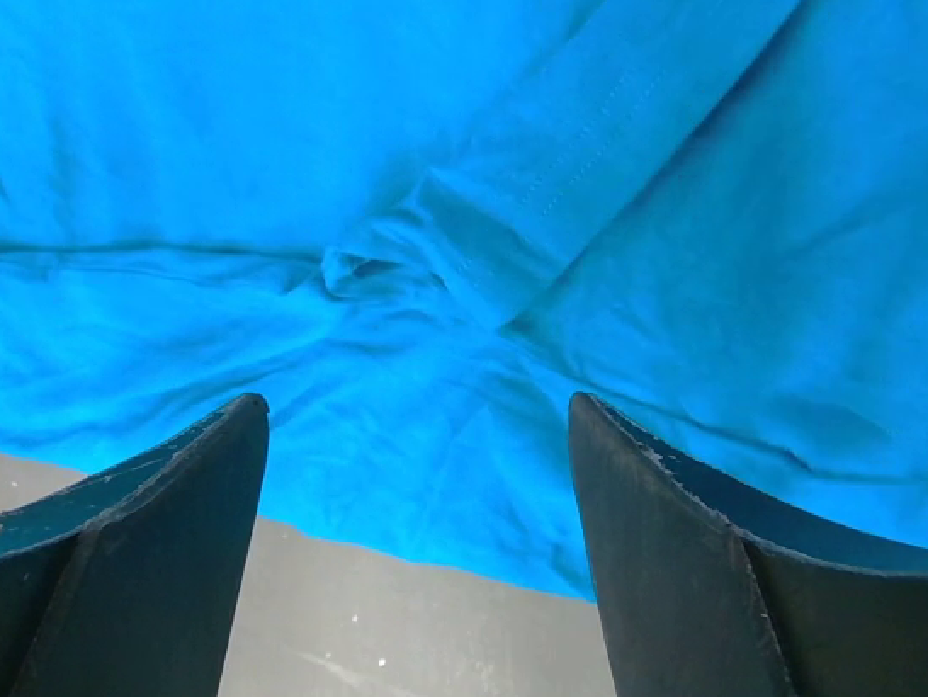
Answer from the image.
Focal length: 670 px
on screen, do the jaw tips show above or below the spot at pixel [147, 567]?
above
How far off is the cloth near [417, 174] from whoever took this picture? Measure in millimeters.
216 millimetres
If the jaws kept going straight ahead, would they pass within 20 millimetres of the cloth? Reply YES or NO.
YES
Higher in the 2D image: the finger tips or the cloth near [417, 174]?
the cloth near [417, 174]
